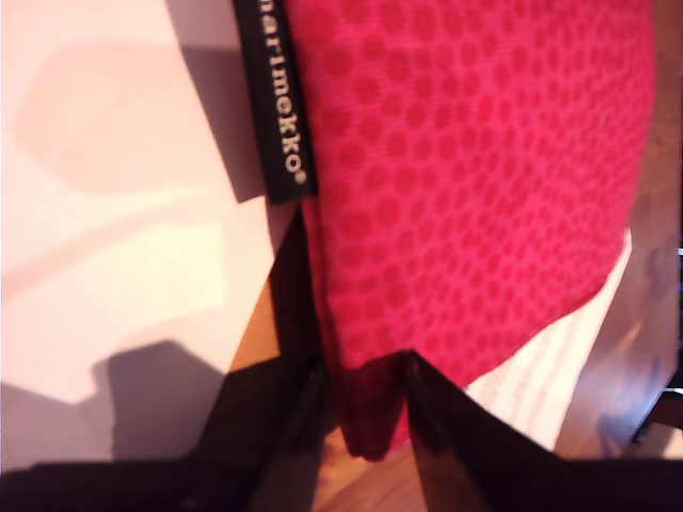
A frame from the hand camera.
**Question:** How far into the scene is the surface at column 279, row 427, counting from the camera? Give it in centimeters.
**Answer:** 9.0

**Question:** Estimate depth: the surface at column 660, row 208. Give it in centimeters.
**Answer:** 38.2

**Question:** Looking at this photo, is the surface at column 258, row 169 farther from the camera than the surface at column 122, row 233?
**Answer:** yes

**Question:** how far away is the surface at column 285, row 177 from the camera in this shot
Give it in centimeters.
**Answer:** 9.9

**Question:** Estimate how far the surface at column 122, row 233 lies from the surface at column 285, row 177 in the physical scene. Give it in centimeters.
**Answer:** 3.4

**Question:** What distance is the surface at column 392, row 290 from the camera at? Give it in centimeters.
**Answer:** 11.6

